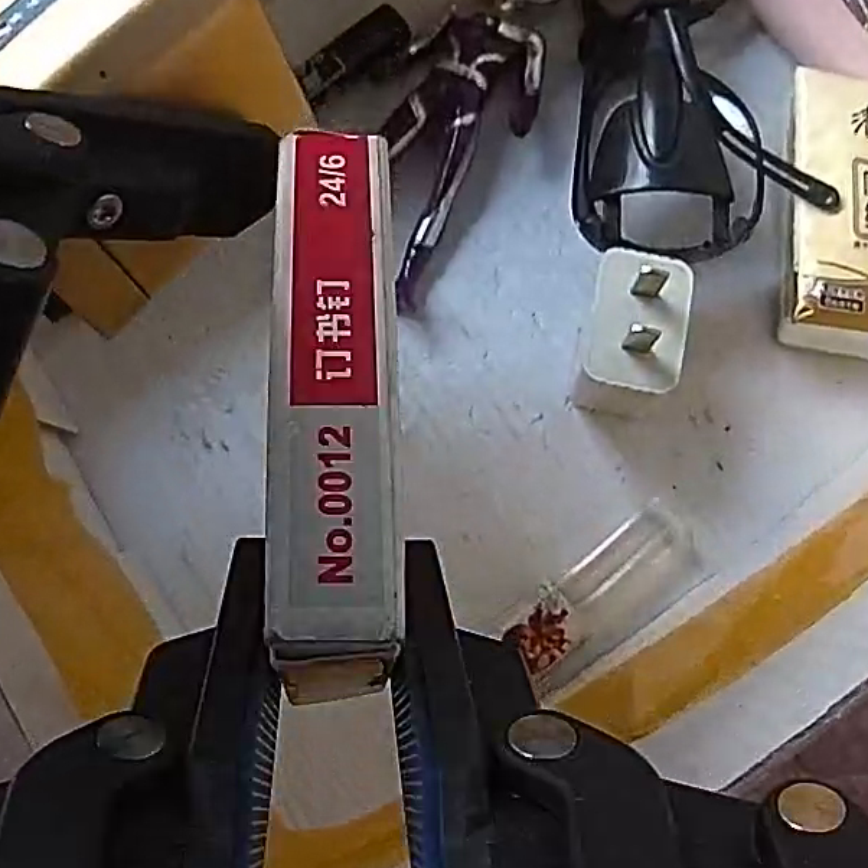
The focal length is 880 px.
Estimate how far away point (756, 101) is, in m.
0.23
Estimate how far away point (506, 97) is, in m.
0.25
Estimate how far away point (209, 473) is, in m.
0.24
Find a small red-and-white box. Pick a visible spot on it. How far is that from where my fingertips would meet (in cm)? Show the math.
Where the fingertips would meet: pixel (340, 574), depth ≈ 12.9 cm
Small red-and-white box: pixel (333, 545), depth ≈ 8.4 cm
Forward = object depth - fingertip depth = 8.4 - 12.9 = -4.5 cm
Right of the fingertips ≈ -0.1 cm
Down from the fingertips ≈ -1.6 cm
Straight-line distance = √(forward² + right² + down²) = √((-4.5)² + (-0.1)² + (-1.6)²) = 4.8 cm
